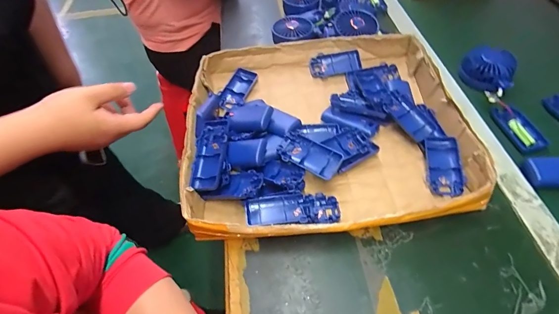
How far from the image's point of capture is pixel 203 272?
115.1cm

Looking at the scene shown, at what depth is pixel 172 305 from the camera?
1.011 feet

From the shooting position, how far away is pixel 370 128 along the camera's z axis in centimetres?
51.1

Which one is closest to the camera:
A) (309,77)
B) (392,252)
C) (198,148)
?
(392,252)

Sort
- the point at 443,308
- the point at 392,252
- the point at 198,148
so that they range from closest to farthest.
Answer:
the point at 443,308 < the point at 392,252 < the point at 198,148

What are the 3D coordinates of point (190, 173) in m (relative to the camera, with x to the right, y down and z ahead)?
(-0.125, 0.023, 0.452)

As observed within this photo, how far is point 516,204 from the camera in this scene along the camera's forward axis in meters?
0.444

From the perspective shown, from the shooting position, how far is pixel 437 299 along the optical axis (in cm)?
38.0

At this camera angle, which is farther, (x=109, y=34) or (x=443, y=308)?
(x=109, y=34)

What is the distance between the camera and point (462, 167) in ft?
1.495

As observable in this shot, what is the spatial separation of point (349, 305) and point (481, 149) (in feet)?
0.874

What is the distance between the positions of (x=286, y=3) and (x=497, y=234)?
0.629 m

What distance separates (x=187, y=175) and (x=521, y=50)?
33.61 inches

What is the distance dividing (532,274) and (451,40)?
70.8 centimetres

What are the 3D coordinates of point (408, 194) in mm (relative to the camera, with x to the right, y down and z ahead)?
(185, 54, 461)

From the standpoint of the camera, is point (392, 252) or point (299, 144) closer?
point (392, 252)

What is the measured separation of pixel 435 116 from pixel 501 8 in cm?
50.2

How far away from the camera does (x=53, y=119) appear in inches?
13.38

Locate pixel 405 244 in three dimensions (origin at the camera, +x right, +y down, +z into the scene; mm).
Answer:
(166, 114, 421)

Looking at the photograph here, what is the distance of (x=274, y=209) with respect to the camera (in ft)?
1.425

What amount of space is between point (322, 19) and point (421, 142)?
0.373m

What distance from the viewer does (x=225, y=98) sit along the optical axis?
1.913ft

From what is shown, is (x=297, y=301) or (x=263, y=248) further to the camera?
(x=263, y=248)
